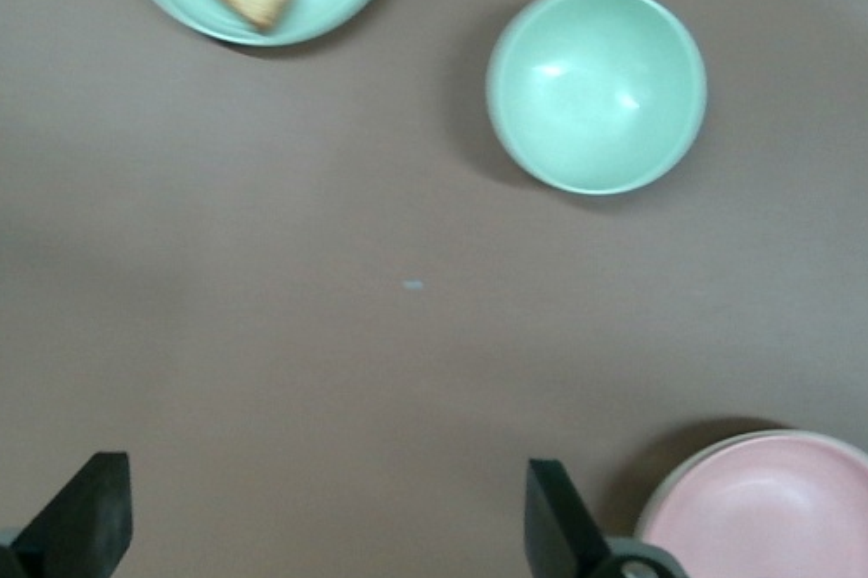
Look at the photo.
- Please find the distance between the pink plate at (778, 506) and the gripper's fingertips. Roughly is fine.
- 17 inches.
